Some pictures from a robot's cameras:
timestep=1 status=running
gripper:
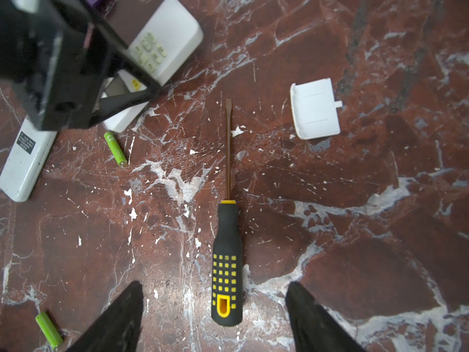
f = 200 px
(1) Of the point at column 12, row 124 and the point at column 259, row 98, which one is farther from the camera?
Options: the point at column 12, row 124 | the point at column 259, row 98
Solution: the point at column 12, row 124
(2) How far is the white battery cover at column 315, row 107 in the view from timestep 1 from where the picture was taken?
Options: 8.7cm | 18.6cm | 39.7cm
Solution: 18.6cm
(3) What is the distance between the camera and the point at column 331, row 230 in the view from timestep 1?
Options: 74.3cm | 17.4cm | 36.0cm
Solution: 17.4cm
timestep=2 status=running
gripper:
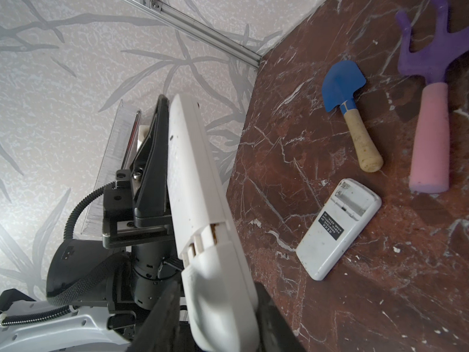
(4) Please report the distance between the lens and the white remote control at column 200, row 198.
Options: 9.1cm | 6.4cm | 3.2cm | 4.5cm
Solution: 9.1cm
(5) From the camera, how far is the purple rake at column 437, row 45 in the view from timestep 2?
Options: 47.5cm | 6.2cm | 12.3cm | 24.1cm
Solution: 24.1cm
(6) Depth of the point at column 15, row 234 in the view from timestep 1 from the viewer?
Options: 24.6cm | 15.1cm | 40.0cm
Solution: 24.6cm
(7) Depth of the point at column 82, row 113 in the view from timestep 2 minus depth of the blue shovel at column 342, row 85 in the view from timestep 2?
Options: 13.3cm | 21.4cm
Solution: 21.4cm
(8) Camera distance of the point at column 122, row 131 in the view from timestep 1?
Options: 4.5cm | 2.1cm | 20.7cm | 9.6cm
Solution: 20.7cm
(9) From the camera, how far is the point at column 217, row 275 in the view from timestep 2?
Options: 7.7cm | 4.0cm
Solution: 7.7cm
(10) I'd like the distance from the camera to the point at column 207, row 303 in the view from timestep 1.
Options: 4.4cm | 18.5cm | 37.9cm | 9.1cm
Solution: 18.5cm
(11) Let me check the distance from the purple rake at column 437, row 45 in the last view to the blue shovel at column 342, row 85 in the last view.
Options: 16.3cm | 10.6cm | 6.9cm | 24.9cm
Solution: 10.6cm
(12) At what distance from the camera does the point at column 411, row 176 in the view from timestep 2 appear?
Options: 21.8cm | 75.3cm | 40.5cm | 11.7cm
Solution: 21.8cm
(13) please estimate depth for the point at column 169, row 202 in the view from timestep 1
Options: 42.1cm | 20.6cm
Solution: 20.6cm
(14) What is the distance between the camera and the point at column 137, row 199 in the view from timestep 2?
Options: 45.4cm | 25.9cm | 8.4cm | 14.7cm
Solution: 14.7cm
